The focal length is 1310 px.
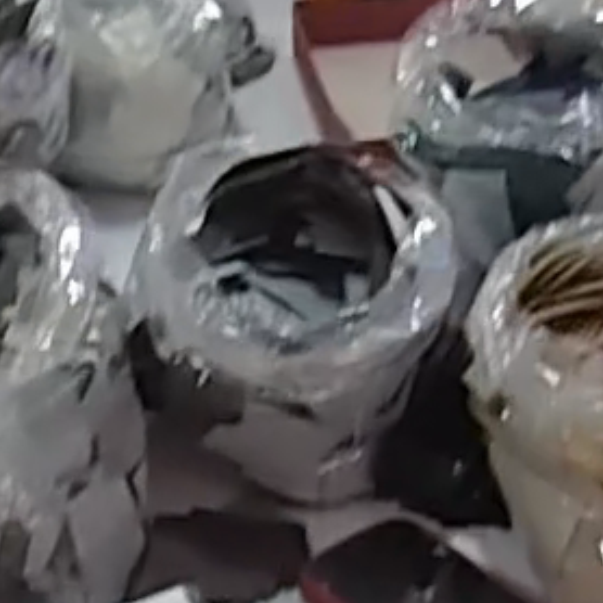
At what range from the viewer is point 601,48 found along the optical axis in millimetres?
914

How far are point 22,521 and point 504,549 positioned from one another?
0.26 metres

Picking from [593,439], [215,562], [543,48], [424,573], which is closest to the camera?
[593,439]

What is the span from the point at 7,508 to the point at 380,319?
0.21 metres

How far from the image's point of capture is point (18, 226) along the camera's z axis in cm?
74.6

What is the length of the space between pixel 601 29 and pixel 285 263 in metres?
0.32

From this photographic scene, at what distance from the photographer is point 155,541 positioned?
0.72 m

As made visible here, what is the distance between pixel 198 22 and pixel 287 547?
43.8 cm

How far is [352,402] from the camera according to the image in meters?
0.70

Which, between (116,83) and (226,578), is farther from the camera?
(116,83)

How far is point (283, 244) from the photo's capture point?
75.9cm

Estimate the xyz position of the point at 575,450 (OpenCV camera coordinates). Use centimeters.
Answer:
(13.7, 7.4, 65.2)

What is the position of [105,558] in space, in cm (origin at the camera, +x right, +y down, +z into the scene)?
(-10.4, 13.6, 68.9)

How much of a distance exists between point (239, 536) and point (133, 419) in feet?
0.31

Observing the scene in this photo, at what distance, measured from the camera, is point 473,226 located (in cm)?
87.4

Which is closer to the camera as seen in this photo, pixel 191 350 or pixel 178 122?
pixel 191 350

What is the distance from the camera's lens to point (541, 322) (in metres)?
0.70

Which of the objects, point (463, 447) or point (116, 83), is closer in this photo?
point (463, 447)

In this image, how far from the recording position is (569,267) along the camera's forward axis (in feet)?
2.34

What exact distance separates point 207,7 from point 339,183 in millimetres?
310

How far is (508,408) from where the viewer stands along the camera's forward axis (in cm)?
67.7

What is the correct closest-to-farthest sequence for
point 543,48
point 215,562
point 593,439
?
1. point 593,439
2. point 215,562
3. point 543,48

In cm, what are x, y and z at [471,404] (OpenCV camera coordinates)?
(9.3, 5.6, 71.5)
